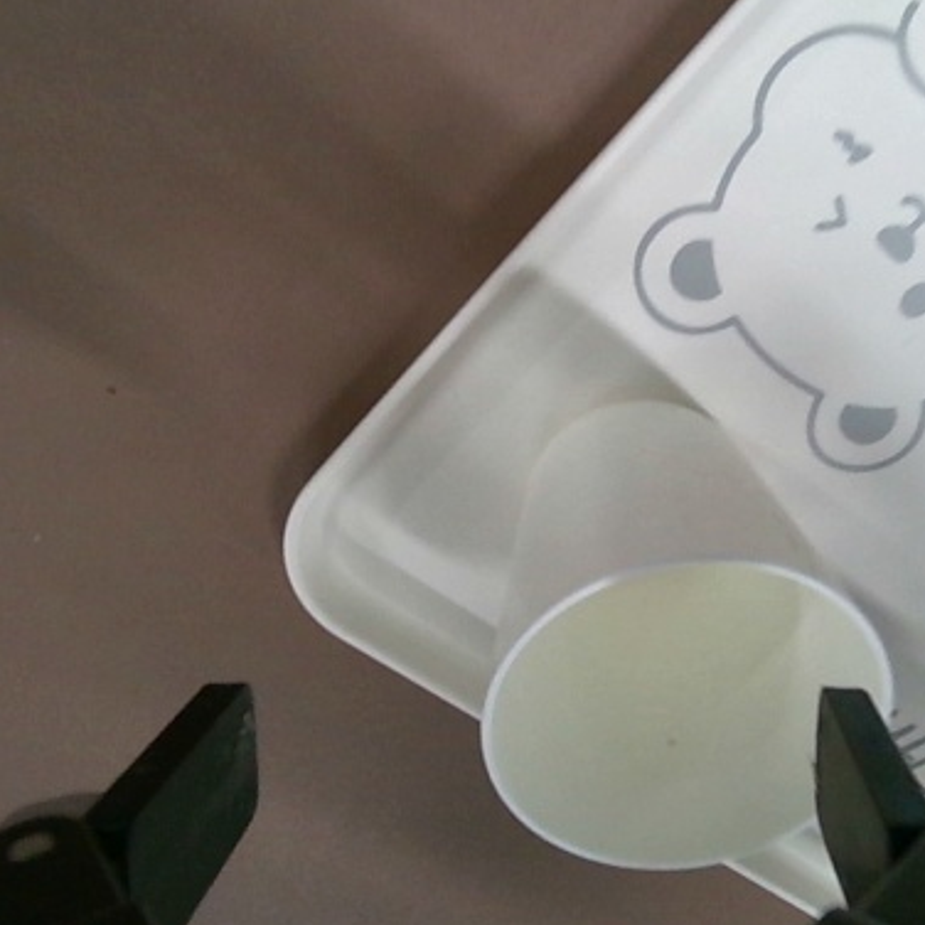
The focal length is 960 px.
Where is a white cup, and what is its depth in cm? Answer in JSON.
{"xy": [699, 756], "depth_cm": 20.4}
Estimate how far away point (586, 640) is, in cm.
21.9
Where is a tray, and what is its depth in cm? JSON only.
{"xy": [879, 239], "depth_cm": 22.6}
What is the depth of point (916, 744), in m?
0.30
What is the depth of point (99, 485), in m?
0.24
